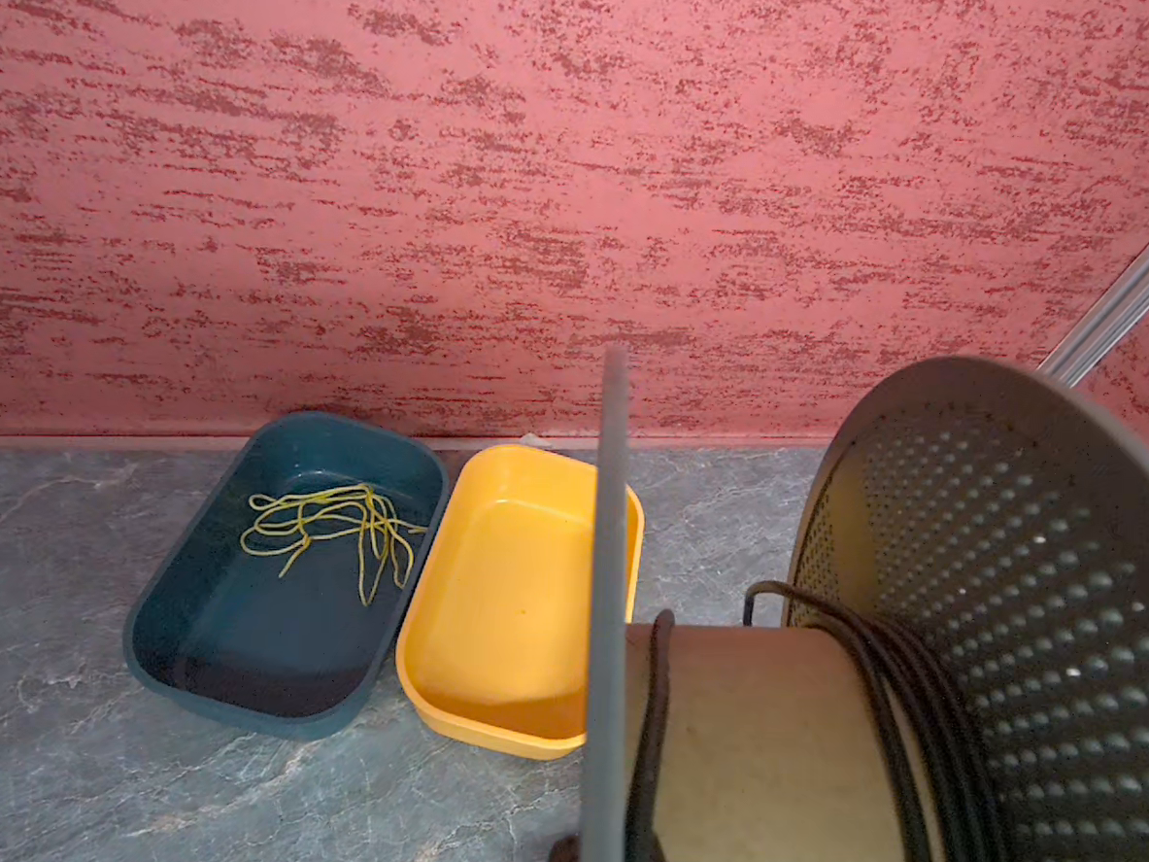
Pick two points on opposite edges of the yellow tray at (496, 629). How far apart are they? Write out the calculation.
Real size ≈ 24.9 cm
Edges: (487, 748), (502, 445)
Size in the image = √((502 − 487)² + (748 − 445)²) = 303 px
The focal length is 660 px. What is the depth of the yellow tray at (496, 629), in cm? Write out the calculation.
Depth = focal length × real size / size in the image = 660 × 24.9 / 303 = 54.2 cm
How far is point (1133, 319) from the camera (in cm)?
72.8
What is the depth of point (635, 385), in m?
0.682
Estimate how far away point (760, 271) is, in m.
0.600
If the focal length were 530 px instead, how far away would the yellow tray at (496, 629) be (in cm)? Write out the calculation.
Depth = focal length × real size / size in the image = 530 × 24.9 / 303 = 43.6 cm
